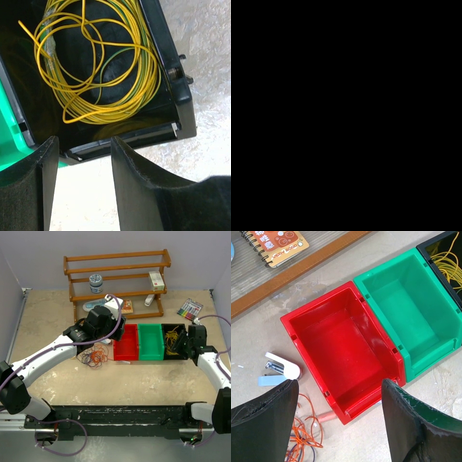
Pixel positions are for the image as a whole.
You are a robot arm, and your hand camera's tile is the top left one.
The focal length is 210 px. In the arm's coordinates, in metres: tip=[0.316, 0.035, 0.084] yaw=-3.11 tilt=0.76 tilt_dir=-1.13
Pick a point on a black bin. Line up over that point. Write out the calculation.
Black bin: at (177, 96)
Where the gripper would land: (105, 123)
Error right in the picture ~ 0.058 m
Error up in the picture ~ 0.034 m
Picture right, in the arm's axes = (cos(yaw), sin(yaw)) = (cos(-3.11), sin(-3.11)) = (-1.000, -0.032)
Picture up, in the arm's axes = (-sin(yaw), cos(yaw)) = (0.032, -1.000)
Move = error right * picture right + error up * picture up = 0.058 * (-1.000, -0.032) + 0.034 * (0.032, -1.000) = (-0.057, -0.036) m
Goal = tip + move = (0.316, 0.035) + (-0.057, -0.036) = (0.259, -0.001) m
Distance to move = sqrt((-0.057)**2 + (-0.036)**2) = 0.067 m
Lined up before the move (within 0.02 m)? 0.067 >= 0.02, so no
